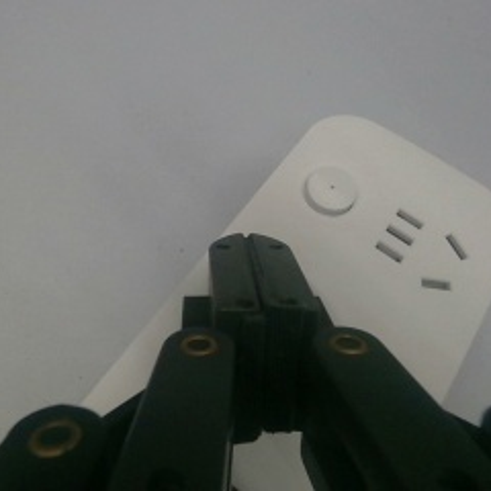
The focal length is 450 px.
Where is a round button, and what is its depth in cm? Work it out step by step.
Position in the image: (330, 191)
Edges: (306, 179), (352, 201)
Size in pixels = √((352 - 306)² + (201 - 179)²) = 51 px
Actual size ≈ 1.4 cm
Depth = focal length × actual size / size in pixels = 450 × 1.4 / 51 = 12.4 cm
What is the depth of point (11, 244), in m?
0.15
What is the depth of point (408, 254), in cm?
12.0
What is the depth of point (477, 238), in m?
0.12
